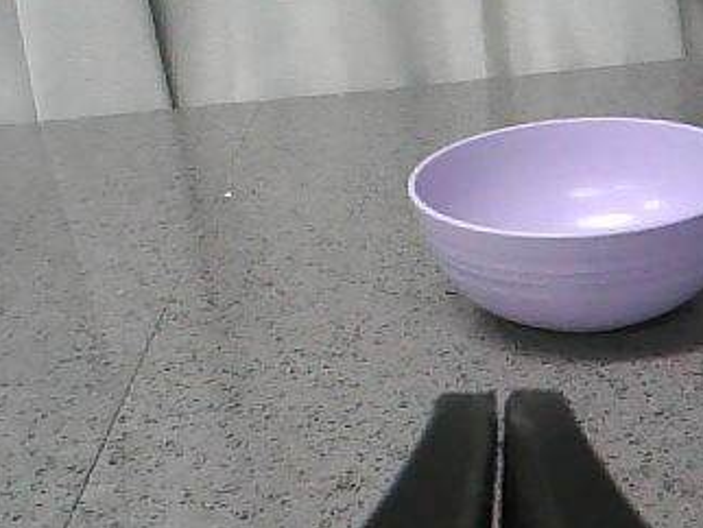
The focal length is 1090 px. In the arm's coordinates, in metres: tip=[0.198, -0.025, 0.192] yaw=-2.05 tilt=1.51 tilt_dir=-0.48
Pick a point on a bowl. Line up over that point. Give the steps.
Bowl: at (507, 212)
Going straight down, the gripper lands: below the picture
Gap right in the picture: about 0.006 m
Gap up in the picture: about 0.334 m
Picture right, in the arm's axes = (cos(yaw), sin(yaw)) = (cos(-2.05), sin(-2.05)) = (-0.461, -0.887)
Picture up, in the arm's axes = (-sin(yaw), cos(yaw)) = (0.887, -0.461)
Move = gap right * picture right + gap up * picture up = 0.006 * (-0.461, -0.887) + 0.334 * (0.887, -0.461) = (0.293, -0.159) m
Goal = tip + move = (0.198, -0.025) + (0.293, -0.159) = (0.491, -0.184) m
Length of the move = sqrt(0.293^2 + (-0.159)^2) = 0.333 m
Lined up already (within 0.02 m)? 0.333 >= 0.02, so no
